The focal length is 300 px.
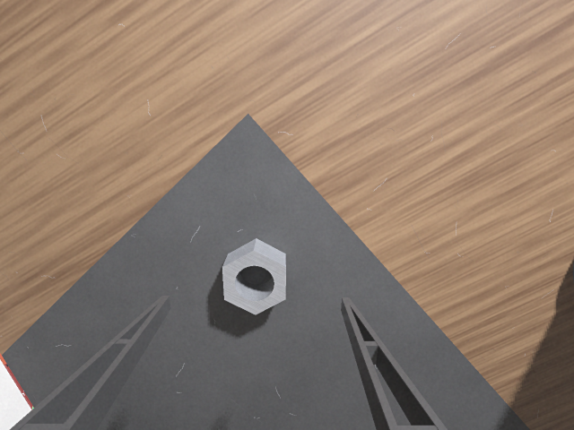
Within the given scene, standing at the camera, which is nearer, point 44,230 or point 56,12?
point 56,12

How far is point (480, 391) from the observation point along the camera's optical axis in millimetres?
237

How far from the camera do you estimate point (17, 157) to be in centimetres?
17.9

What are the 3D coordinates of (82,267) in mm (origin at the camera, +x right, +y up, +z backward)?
(-138, -35, -200)

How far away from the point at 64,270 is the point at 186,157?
0.116 meters

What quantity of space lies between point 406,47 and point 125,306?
24.4 centimetres

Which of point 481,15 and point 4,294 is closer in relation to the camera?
point 481,15

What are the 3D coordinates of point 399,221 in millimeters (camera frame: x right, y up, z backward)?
(74, -4, -196)

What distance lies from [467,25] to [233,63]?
0.430 feet

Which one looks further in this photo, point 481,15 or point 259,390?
point 259,390

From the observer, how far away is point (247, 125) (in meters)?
0.177

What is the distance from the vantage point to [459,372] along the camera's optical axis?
23.1 centimetres

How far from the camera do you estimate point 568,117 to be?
0.179 meters

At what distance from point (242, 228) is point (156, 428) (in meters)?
0.187

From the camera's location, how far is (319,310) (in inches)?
8.38

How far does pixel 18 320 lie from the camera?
211 mm

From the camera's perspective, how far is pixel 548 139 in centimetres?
18.2

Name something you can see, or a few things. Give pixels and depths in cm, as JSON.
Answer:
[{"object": "nut", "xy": [249, 291], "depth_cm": 19.6}]
